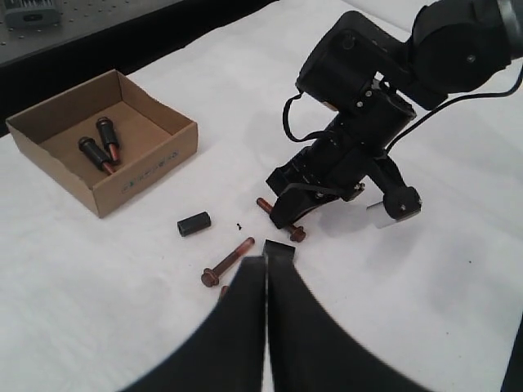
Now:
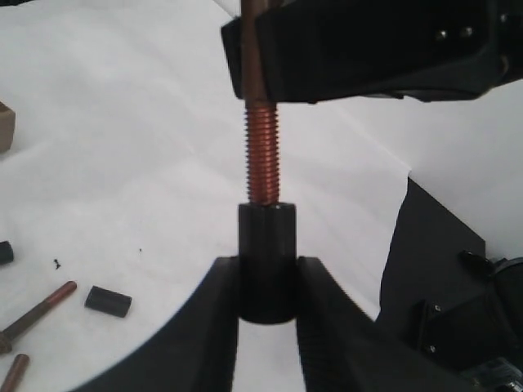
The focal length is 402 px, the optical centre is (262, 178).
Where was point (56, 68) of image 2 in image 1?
[217, 88]
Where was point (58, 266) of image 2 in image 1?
[240, 228]
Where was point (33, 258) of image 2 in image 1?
[223, 223]
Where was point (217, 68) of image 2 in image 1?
hidden
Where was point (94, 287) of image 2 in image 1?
[267, 241]
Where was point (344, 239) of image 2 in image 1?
[495, 192]
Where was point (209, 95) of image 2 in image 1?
hidden
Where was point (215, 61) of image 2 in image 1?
hidden
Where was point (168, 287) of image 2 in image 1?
[323, 241]
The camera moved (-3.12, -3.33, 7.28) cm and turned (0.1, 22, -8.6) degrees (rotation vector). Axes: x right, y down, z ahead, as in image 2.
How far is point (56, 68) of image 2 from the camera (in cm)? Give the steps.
Same point in image 1: (217, 88)
Lens distortion: small
With the camera's turn undone = (217, 88) rotated by (-0.1, -22, 8.6) degrees = (62, 59)
Shift in y = 59 - 68 = -9 px, too small to triangulate
Depth by eye ~ 47.8 cm
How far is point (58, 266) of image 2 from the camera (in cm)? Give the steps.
Same point in image 1: (240, 228)
Lens distortion: small
With the camera's turn undone = (240, 228) rotated by (-0.1, -22, 8.6) degrees = (65, 217)
Shift in y = 217 - 266 = -49 px
Pixels from centre = 217 - 178 = 39 px
Depth = (focal length * move down - pixels from centre * move ahead) / shift = (402 * (-3.33) - 39 * 7.28) / (-49) = (-1338.66 - 283.92) / (-49) = -1622.58 / (-49) = 33.1 cm
